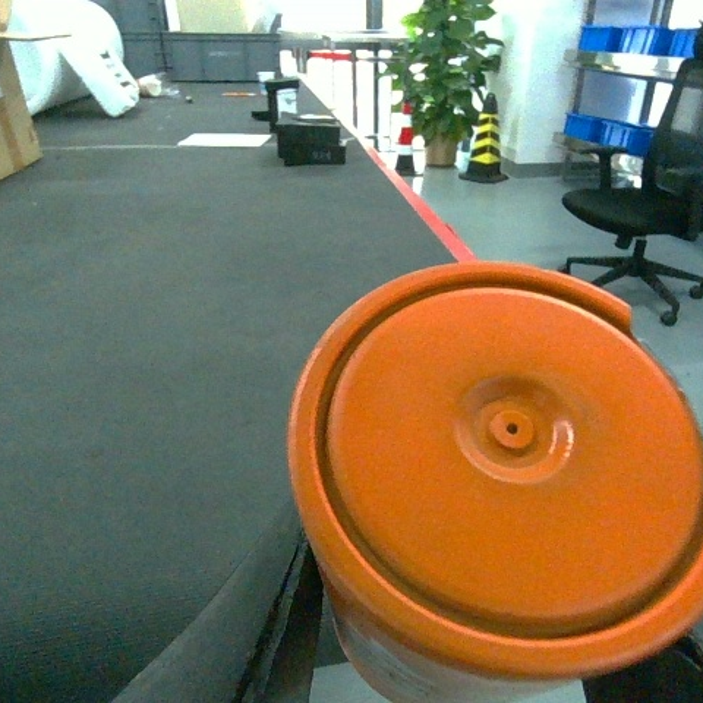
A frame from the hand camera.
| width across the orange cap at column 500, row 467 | 4.4 cm |
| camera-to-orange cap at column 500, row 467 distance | 6.4 cm |
